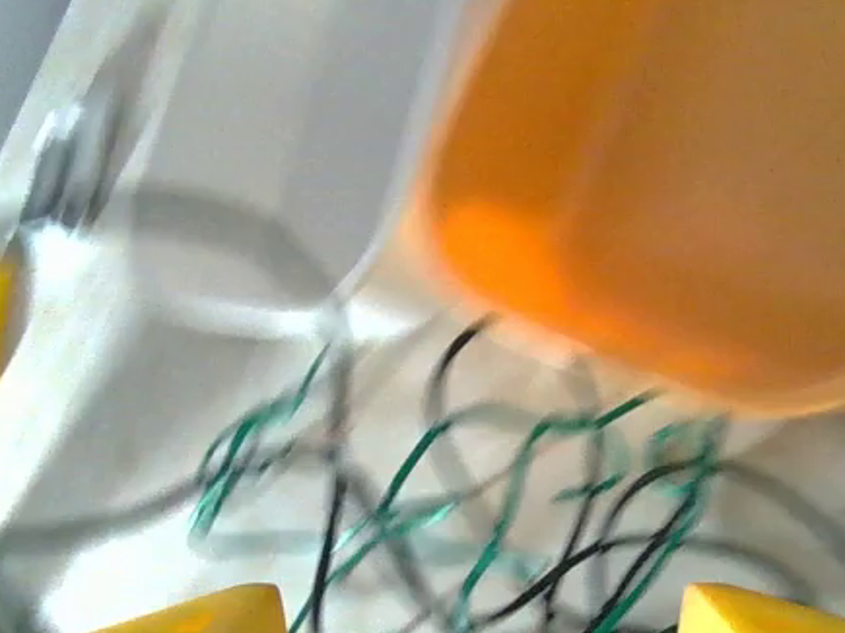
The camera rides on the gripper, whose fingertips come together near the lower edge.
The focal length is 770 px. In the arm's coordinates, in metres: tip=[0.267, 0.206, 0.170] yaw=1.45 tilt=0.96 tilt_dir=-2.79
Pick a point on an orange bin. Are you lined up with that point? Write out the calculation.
Orange bin: pixel (764, 117)
Spot straight below the gripper: (778, 623)
Gap right in the picture ≈ 0.020 m
Gap up in the picture ≈ 0.161 m
Picture right, in the arm's axes = (cos(yaw), sin(yaw)) = (cos(1.45), sin(1.45)) = (0.121, 0.993)
Picture up, in the arm's axes = (-sin(yaw), cos(yaw)) = (-0.993, 0.121)
Move = gap right · picture right + gap up · picture up = 0.020 · (0.121, 0.993) + 0.161 · (-0.993, 0.121) = (-0.157, 0.039) m
Goal = tip + move = (0.267, 0.206) + (-0.157, 0.039) = (0.110, 0.245) m
Length of the move = √((-0.157)² + 0.039²) = 0.162 m
Lined up (within 0.02 m)? 0.162 ≥ 0.02, so no
